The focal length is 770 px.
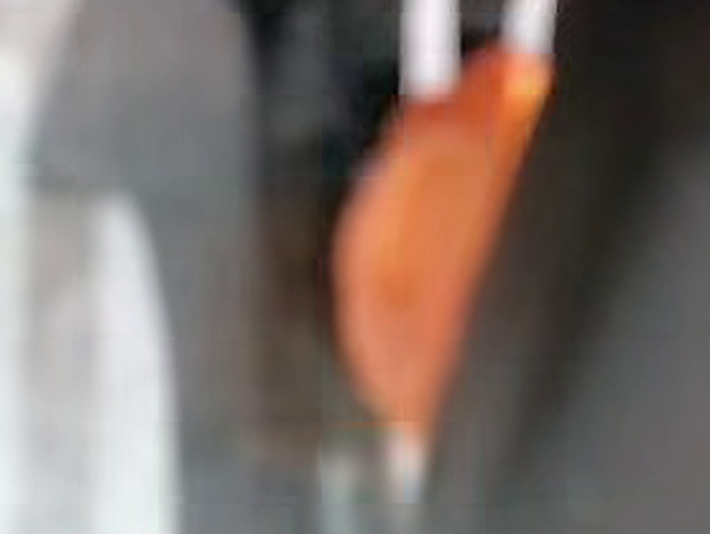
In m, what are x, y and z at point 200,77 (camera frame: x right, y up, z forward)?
(-0.038, 0.047, 0.190)

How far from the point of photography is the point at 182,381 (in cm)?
17.9

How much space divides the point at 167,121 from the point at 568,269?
0.469 feet

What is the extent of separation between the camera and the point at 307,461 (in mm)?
188

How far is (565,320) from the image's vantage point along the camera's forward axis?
0.06 metres

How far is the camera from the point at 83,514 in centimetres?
16.7

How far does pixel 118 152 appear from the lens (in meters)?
0.18

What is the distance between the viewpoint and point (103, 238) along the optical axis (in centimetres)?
17.6

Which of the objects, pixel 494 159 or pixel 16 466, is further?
pixel 16 466

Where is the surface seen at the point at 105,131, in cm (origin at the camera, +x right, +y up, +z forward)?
(-5.6, 3.1, 17.9)

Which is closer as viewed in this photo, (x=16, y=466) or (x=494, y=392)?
(x=494, y=392)

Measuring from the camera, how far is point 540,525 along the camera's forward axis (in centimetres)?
7.0

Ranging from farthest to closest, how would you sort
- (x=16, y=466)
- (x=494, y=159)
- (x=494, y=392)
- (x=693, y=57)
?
(x=16, y=466), (x=494, y=159), (x=494, y=392), (x=693, y=57)

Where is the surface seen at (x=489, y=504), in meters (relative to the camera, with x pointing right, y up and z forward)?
(0.012, -0.021, 0.072)

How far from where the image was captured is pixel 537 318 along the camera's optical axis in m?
0.06

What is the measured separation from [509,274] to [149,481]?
12.8cm

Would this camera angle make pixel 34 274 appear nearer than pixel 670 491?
No

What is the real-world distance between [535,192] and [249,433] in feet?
0.44

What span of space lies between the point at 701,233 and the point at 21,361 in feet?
0.48

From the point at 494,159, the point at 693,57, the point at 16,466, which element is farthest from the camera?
the point at 16,466

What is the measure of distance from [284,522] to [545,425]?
0.424 feet

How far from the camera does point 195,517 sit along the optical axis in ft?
0.58

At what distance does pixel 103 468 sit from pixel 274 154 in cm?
7.7
